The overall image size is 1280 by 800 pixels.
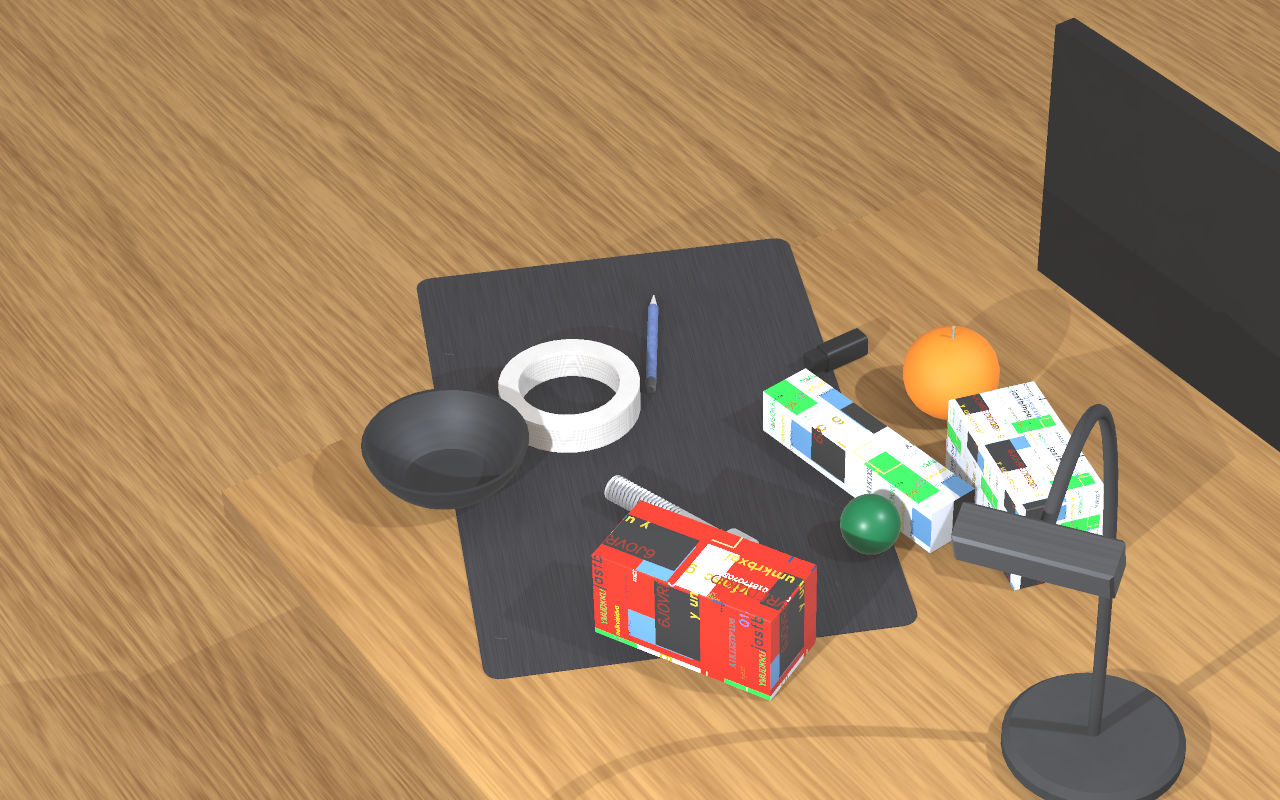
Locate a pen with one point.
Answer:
[652,346]

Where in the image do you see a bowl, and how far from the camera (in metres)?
(445, 446), 2.175 metres

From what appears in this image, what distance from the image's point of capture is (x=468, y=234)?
3.978 metres

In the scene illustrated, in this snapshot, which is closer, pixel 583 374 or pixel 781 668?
pixel 781 668

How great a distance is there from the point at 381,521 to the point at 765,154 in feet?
6.777

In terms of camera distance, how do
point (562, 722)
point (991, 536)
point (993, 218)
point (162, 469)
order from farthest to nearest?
point (993, 218) → point (162, 469) → point (562, 722) → point (991, 536)

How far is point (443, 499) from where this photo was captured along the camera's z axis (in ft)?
6.842

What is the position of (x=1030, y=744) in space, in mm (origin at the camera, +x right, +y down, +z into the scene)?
(253, 223, 1908)

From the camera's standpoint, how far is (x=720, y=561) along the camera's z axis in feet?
6.461

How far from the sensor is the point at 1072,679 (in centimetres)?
195.3

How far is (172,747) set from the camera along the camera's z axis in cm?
324.2

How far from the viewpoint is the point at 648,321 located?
2285 millimetres

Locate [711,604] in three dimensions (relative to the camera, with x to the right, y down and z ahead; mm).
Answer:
(47, 135, 1944)

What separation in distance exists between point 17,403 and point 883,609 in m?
1.940

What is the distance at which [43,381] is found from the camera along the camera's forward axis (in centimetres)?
375.3

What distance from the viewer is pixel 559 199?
403.7cm

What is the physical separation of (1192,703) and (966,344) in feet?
1.115

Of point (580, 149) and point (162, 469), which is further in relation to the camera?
point (580, 149)

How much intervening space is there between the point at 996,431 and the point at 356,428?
1.706 meters
